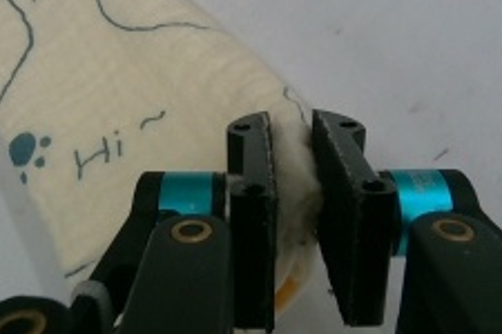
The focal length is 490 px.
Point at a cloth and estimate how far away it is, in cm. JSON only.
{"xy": [114, 74], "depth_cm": 15.4}
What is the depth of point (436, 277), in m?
0.061
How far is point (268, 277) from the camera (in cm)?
7.8
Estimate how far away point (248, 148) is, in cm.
9.0
